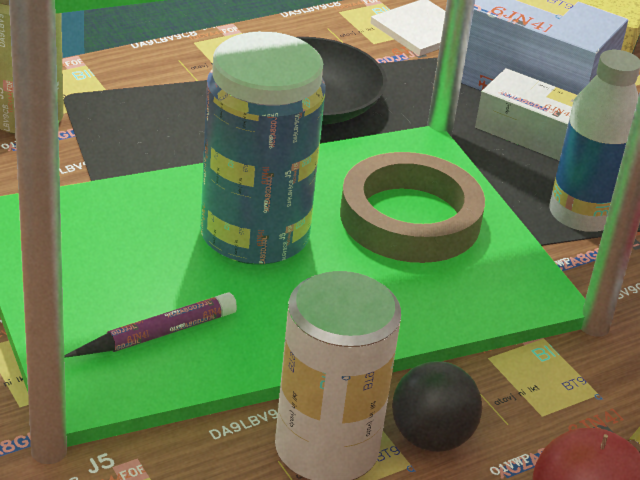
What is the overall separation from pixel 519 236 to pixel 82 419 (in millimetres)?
371

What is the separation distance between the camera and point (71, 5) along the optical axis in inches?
28.04

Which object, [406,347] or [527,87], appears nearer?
[406,347]

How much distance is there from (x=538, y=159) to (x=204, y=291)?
1.105ft

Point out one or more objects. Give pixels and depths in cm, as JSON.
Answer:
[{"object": "bottle", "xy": [596, 143], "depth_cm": 107.4}, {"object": "ball", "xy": [437, 406], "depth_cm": 88.8}]

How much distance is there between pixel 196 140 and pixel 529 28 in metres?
0.295

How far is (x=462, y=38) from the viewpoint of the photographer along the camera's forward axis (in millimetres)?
1142

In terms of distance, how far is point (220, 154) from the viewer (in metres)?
0.984

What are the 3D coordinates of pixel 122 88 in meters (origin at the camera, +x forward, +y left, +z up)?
(1.225, 0.167, 0.128)

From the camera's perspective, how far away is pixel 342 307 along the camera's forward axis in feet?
2.753

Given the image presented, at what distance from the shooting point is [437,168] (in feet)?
3.640

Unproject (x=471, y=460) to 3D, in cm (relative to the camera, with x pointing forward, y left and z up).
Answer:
(92.1, -9.6, -14.0)

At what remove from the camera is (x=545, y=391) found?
3.207ft

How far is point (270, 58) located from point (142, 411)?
0.250m

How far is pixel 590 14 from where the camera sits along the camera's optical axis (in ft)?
4.079

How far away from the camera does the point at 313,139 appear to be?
98.7 centimetres

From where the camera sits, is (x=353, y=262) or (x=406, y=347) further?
(x=353, y=262)

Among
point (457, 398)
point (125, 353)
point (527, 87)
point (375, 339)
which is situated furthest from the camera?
point (527, 87)
